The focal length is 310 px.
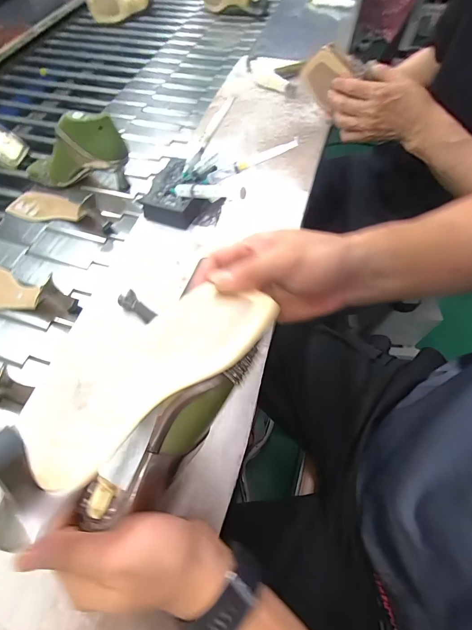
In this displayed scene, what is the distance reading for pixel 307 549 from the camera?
411 millimetres

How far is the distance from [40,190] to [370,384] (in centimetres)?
72.0

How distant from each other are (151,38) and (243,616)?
1483 millimetres

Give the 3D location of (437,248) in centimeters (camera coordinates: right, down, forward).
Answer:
(17.9, -5.7, 31.5)

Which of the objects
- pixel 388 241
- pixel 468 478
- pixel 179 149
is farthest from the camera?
pixel 179 149

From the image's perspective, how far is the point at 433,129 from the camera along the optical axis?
0.56m

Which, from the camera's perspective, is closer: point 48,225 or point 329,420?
point 329,420

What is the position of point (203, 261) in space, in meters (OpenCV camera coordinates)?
(-0.048, -0.067, 0.422)

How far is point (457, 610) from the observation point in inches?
8.93

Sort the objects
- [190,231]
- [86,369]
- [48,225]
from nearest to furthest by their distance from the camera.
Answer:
1. [86,369]
2. [190,231]
3. [48,225]

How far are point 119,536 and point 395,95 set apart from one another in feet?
2.21

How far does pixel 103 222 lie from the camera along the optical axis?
0.55 m

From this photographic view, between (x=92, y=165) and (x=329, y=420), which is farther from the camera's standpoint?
(x=92, y=165)

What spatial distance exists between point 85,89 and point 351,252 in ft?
3.28

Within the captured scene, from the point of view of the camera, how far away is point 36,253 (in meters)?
0.54

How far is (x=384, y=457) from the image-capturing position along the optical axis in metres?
0.34

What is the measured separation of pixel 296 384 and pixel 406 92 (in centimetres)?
47.7

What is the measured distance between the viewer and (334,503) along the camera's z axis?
1.479ft

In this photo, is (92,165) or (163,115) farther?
(163,115)

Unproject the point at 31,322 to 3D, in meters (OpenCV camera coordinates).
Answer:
(-0.323, 0.013, 0.455)

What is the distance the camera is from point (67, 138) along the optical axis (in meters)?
0.56

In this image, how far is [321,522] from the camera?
1.426 ft

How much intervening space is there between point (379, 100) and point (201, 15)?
104.0cm
